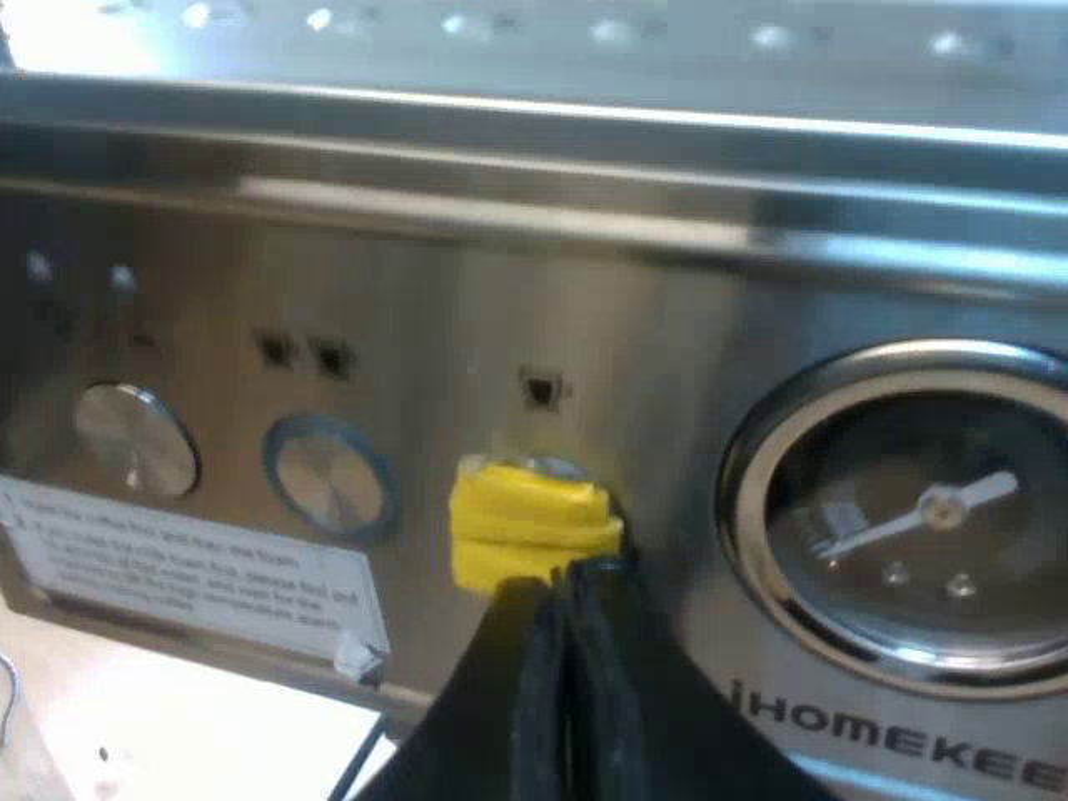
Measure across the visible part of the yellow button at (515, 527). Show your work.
True size ≈ 2.2 cm
Edges: (449, 527), (624, 527)
Size in pixels = 624 − 449 = 175 px
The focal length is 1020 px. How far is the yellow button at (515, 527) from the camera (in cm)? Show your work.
Distance from the camera = focal length × true size ÷ size in pixels = 1020 × 2.2 ÷ 175 = 12.8 cm
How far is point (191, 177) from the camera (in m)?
0.118
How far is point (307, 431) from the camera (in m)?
0.133
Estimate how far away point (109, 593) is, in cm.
16.7
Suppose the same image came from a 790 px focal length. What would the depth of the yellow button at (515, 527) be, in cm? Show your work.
Distance from the camera = focal length × true size ÷ size in pixels = 790 × 2.2 ÷ 175 = 9.9 cm
